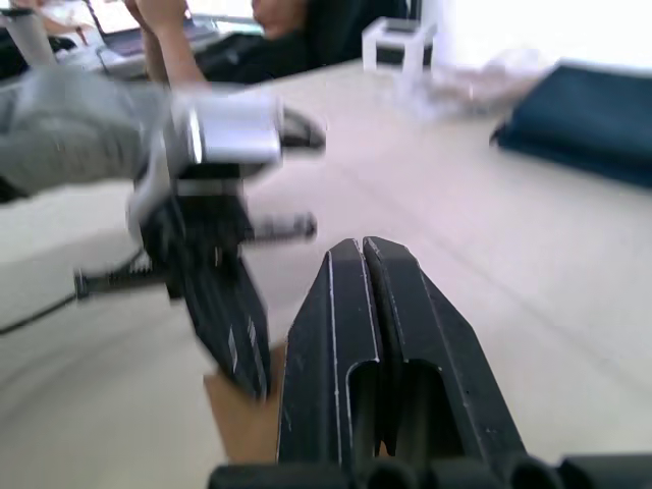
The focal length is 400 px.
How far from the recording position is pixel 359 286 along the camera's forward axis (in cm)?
7.2

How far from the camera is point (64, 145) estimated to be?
0.724ft

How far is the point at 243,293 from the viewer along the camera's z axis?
19.4 cm

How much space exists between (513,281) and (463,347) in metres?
0.28

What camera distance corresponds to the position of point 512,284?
0.31 m

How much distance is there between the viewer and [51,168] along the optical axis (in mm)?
228

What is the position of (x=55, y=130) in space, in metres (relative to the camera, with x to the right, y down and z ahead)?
(-0.147, -0.060, 0.217)

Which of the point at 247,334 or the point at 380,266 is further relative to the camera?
the point at 247,334

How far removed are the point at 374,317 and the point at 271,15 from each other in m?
1.02

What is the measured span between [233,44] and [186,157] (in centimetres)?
92.0

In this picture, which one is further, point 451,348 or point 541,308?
point 541,308

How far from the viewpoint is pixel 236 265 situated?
0.657 feet

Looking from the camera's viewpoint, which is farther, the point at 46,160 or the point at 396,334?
the point at 46,160

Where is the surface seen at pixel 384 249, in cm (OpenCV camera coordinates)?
(1.3, 0.2, 8.3)

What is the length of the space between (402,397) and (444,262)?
29.0cm

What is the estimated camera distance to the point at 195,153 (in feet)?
0.51

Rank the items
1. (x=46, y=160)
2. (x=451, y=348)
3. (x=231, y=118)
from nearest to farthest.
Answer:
(x=451, y=348), (x=231, y=118), (x=46, y=160)

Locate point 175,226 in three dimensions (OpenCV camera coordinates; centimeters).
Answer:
(-7.2, -0.7, 19.5)

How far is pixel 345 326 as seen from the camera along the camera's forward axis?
0.06 m

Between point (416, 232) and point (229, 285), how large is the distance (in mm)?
223

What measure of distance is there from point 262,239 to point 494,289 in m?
0.20

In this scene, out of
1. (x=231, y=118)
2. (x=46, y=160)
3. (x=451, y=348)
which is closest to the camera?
(x=451, y=348)

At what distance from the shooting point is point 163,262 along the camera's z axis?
202 millimetres
